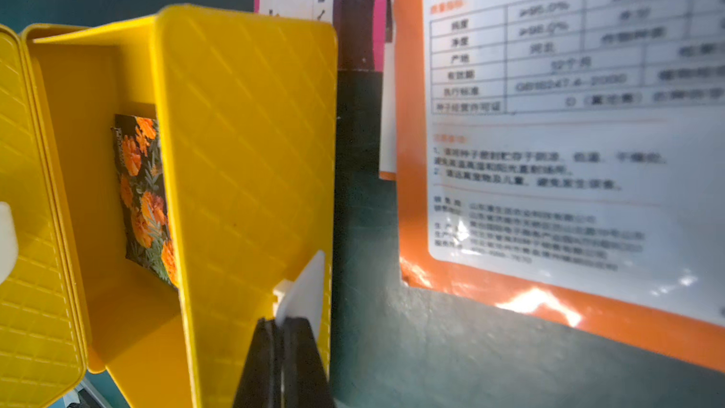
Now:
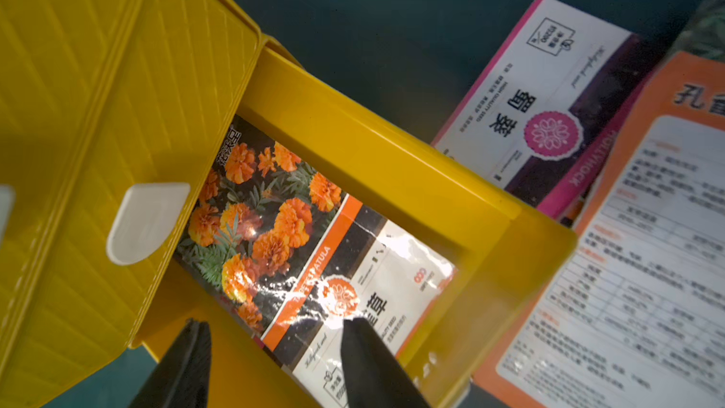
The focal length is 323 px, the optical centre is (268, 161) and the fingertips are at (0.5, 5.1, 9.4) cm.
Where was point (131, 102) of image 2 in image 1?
out of view
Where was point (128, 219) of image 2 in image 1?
out of view
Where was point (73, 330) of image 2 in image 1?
out of view
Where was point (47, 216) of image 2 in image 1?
out of view
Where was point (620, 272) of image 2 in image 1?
[493, 1]
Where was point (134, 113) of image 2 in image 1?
out of view
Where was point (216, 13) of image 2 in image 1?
out of view
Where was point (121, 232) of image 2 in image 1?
out of view
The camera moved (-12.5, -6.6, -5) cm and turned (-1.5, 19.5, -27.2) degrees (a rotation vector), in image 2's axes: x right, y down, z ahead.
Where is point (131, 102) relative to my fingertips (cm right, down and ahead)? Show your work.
Match in image 1: out of view, so can't triangulate
Depth ~ 11.4 cm
Right of the camera ~ -4.9 cm
Down from the camera ~ -1.9 cm
From the fingertips = (right, down, depth) - fingertips = (-4.9, -1.9, 11.4) - (0.5, 5.1, 9.4) = (-5.4, -7.0, 2.0) cm
Is that point where the fingertips would close? no
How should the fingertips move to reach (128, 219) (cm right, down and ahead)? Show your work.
Match in image 1: out of view, so can't triangulate
Depth ~ 12.9 cm
Right of the camera = (x - centre x) * depth / focal length = (128 - 268) * 12.9 / 323 = -5.6 cm
Down from the camera = (y - centre y) * depth / focal length = (219 - 161) * 12.9 / 323 = 2.3 cm
From the fingertips = (right, down, depth) - fingertips = (-5.6, 2.3, 12.9) - (0.5, 5.1, 9.4) = (-6.1, -2.8, 3.5) cm
Is that point where the fingertips would close? no
